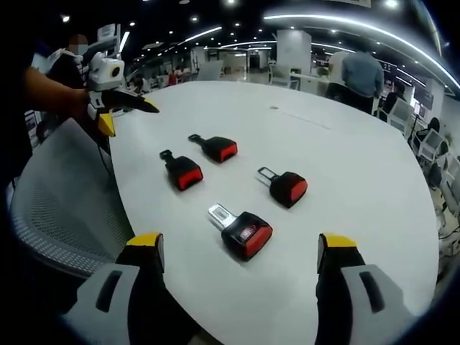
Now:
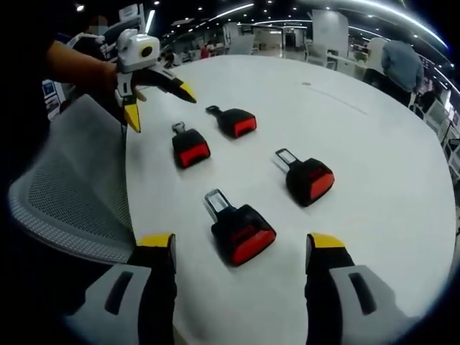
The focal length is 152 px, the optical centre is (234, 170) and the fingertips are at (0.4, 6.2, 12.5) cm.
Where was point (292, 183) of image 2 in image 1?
[275, 192]
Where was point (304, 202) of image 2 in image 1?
[287, 204]
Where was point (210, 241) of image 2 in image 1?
[219, 244]
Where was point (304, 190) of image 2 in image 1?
[286, 196]
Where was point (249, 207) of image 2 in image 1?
[248, 213]
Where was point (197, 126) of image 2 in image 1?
[185, 153]
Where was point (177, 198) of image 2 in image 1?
[182, 215]
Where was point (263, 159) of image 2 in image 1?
[248, 177]
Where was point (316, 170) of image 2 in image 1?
[292, 180]
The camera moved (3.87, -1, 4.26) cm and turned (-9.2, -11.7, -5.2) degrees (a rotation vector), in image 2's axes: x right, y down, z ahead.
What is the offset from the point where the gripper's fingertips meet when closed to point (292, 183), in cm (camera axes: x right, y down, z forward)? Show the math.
In image 1: (275, 192)
Lens distortion: too large to triangulate
Estimated depth ≈ 17.5 cm
Right of the camera ≈ 7.0 cm
Down from the camera ≈ 1.6 cm
From the fingertips = (right, down, depth) − fingertips = (7.0, 1.6, 17.5) − (0.4, 6.2, 12.5) = (6.6, -4.6, 5.0) cm
Is that point where the fingertips would close? no
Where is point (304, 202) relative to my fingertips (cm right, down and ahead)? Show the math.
In image 1: (287, 204)
Lens distortion: too large to triangulate
Estimated depth ≈ 16.2 cm
Right of the camera ≈ 8.2 cm
Down from the camera ≈ 3.7 cm
From the fingertips = (right, down, depth) − fingertips = (8.2, 3.7, 16.2) − (0.4, 6.2, 12.5) = (7.8, -2.5, 3.7) cm
Is that point where the fingertips would close? no
